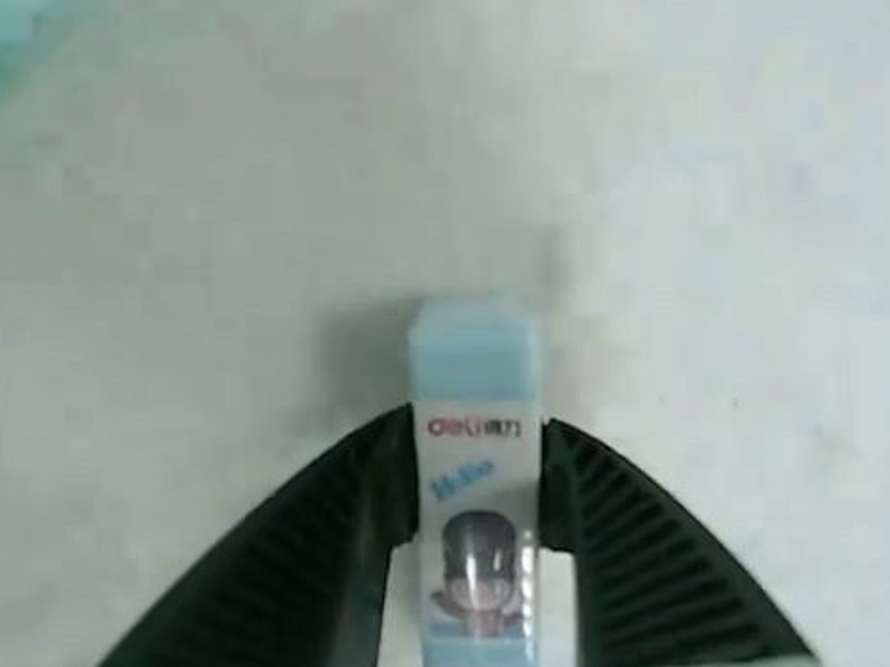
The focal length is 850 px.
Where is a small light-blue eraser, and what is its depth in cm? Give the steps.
Position in the image: (474, 348)
Edges: (409, 349), (539, 349)
Apparent span = 539 - 409 = 130 px
Physical span ~ 1.8 cm
Depth = focal length * physical span / apparent span = 850 * 1.8 / 130 = 11.8 cm
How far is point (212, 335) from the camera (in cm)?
14.9
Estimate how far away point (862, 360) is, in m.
0.16
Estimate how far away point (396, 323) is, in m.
0.15
